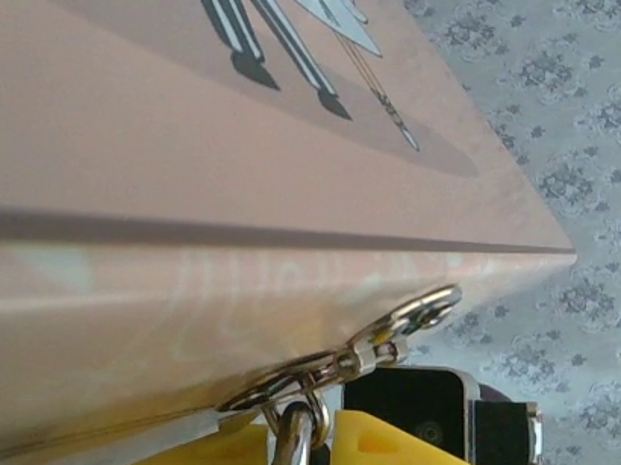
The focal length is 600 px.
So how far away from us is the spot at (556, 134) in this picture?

23.8 inches

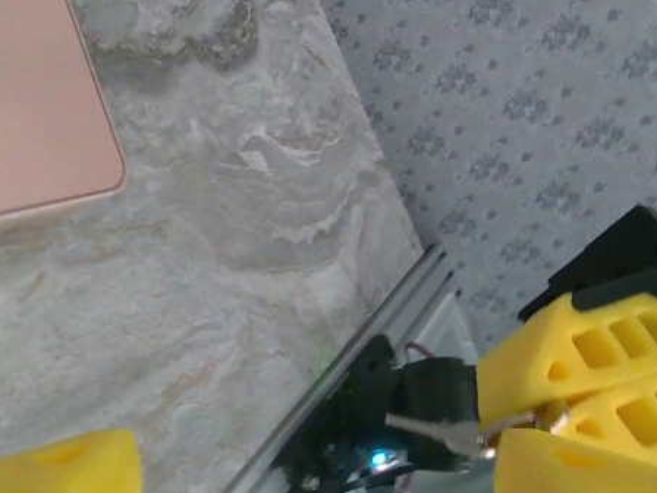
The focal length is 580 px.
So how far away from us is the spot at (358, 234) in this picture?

25.0 inches

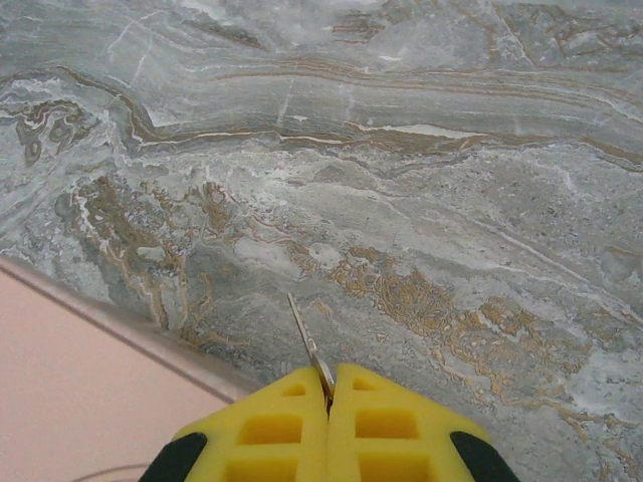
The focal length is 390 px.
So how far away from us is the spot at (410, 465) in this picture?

2.3 inches

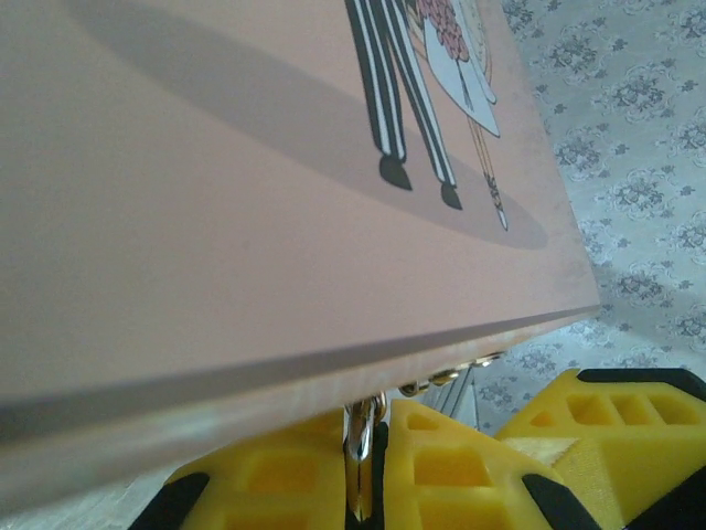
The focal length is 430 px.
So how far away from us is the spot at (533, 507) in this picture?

2.2 inches

